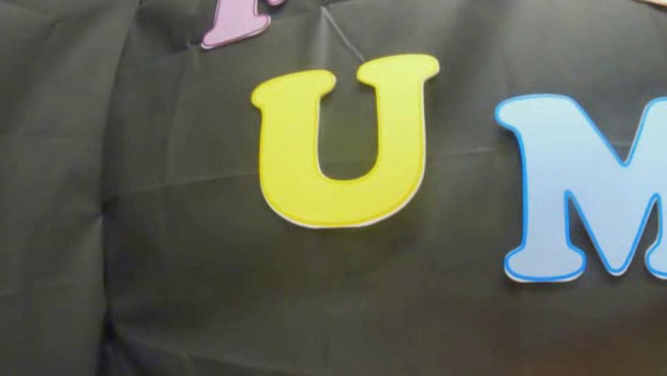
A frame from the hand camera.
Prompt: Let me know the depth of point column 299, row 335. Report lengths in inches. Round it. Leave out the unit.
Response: 25

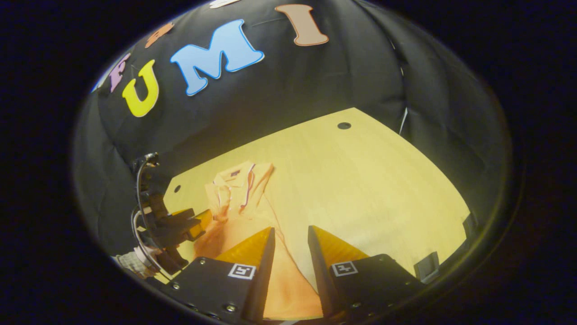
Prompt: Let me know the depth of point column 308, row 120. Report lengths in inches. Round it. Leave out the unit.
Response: 26

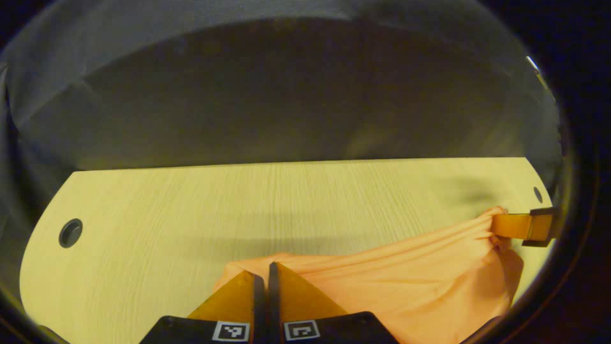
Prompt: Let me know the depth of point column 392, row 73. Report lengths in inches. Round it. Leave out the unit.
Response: 8

